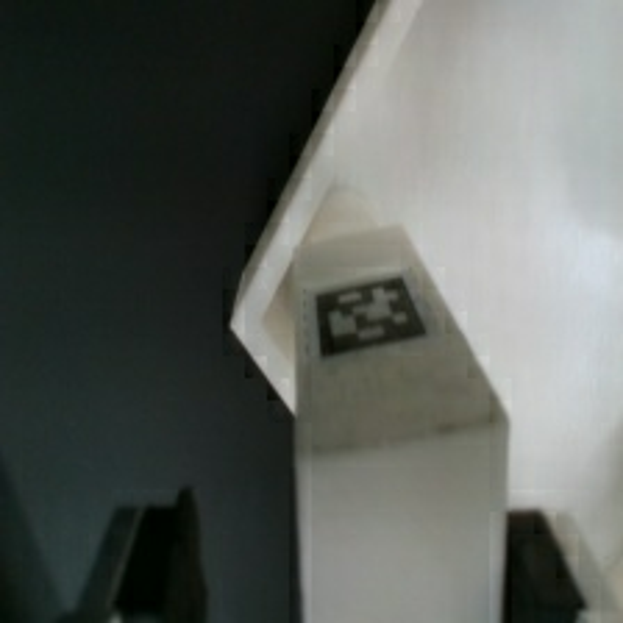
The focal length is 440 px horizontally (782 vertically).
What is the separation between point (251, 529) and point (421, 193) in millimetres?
99

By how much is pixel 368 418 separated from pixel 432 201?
9.7 centimetres

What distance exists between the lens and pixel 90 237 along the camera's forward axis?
152 mm

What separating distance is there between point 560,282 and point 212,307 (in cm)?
12.6

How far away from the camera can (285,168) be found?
0.15 metres

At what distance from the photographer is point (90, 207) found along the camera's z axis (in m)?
0.15

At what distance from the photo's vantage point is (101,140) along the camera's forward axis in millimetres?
146

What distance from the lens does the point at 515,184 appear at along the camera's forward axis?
0.15 meters

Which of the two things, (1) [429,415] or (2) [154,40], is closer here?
(1) [429,415]

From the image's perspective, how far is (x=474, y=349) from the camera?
0.16 m

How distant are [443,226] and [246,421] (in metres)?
0.08

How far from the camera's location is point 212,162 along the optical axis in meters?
0.15

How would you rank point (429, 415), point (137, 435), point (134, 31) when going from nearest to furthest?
point (429, 415) → point (134, 31) → point (137, 435)

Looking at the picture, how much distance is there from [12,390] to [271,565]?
104 mm

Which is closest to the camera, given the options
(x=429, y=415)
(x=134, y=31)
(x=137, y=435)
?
(x=429, y=415)

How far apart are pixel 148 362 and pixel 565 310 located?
15.4cm

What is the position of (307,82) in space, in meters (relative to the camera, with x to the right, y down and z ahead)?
(-0.003, -0.042, 0.145)

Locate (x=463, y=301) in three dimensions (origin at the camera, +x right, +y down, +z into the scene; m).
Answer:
(0.053, -0.001, 0.160)

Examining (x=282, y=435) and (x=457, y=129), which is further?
(x=282, y=435)

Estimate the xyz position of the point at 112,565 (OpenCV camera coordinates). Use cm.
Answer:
(-3.4, 2.4, 7.4)

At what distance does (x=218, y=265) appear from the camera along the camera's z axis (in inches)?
6.14

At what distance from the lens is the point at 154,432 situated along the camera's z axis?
0.17m

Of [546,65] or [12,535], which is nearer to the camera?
[546,65]
